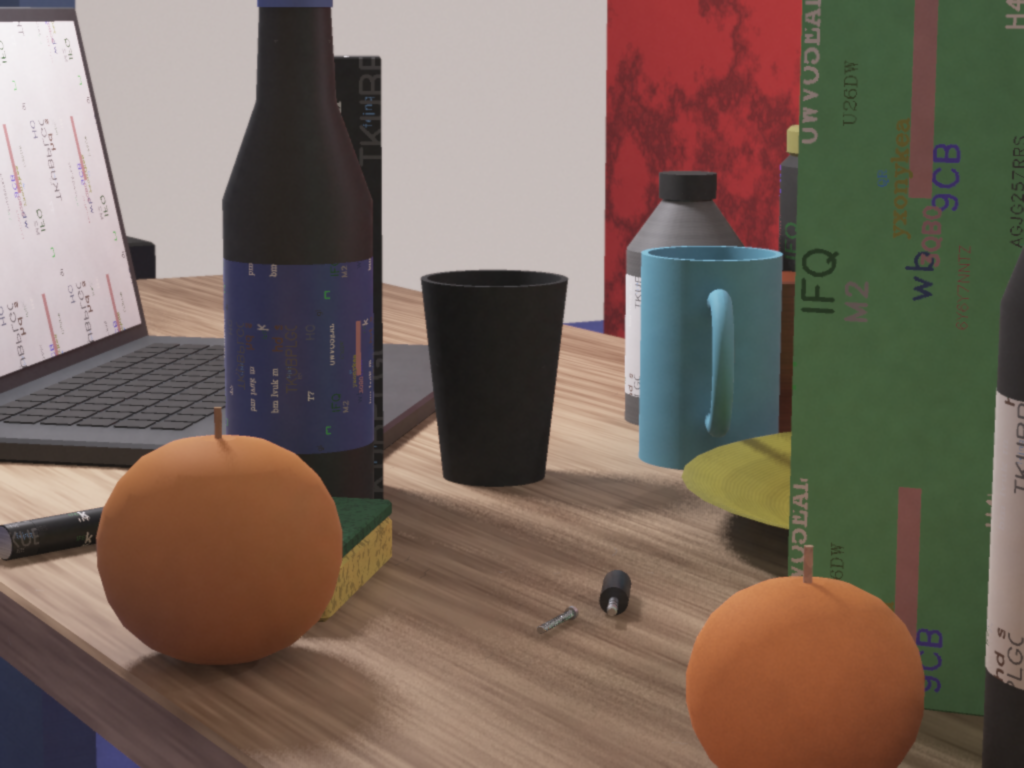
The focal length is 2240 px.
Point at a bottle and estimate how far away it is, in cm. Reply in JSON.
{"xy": [300, 261], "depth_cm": 87.1}
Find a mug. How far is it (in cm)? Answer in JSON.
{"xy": [707, 349], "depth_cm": 104.0}
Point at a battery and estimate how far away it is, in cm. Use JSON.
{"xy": [49, 534], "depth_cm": 88.1}
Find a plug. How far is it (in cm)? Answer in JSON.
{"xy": [615, 592], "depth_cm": 79.9}
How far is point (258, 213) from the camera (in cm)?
87.1
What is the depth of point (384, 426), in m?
1.096
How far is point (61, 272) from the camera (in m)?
1.285
